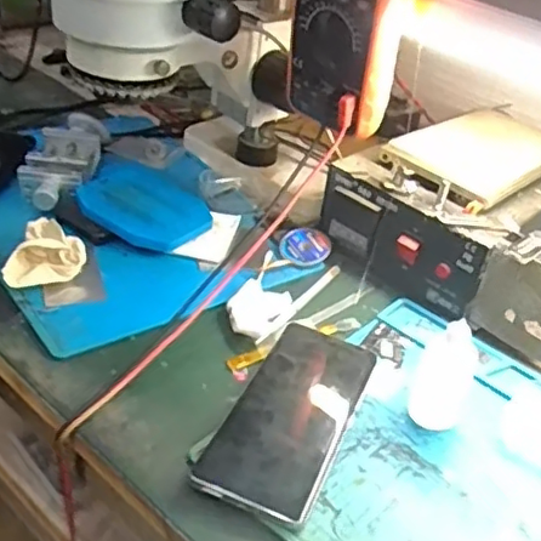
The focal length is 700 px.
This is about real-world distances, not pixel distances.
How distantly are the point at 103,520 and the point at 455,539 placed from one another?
0.299m

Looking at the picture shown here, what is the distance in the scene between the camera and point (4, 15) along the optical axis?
103.8cm

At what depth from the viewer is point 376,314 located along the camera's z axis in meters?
0.579

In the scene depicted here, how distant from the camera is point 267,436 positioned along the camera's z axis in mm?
445

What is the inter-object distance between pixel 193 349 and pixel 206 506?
5.55 inches

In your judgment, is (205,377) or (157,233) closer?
(205,377)

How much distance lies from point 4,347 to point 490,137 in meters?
0.474

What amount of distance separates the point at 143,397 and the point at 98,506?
5.63 inches

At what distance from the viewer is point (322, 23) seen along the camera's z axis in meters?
0.517

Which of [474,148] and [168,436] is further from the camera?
[474,148]

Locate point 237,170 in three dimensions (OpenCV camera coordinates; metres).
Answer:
(-0.035, -0.105, 0.741)

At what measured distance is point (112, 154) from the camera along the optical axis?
0.749 meters

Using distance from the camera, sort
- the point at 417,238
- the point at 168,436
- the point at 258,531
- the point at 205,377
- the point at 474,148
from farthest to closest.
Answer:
the point at 474,148 → the point at 417,238 → the point at 205,377 → the point at 168,436 → the point at 258,531

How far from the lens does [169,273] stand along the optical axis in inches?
23.20

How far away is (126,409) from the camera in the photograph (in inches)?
18.77

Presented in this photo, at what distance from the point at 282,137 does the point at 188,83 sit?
19.3 centimetres

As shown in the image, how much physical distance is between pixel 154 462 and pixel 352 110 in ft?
0.942

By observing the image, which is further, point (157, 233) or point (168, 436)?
point (157, 233)

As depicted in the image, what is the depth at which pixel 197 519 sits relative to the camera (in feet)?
1.358

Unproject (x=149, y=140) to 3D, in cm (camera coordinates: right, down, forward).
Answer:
(-13.1, -14.2, 77.3)

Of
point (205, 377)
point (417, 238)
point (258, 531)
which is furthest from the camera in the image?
point (417, 238)

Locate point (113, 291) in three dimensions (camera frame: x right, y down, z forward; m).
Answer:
(-0.126, 0.017, 0.575)

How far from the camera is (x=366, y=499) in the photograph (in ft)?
1.410
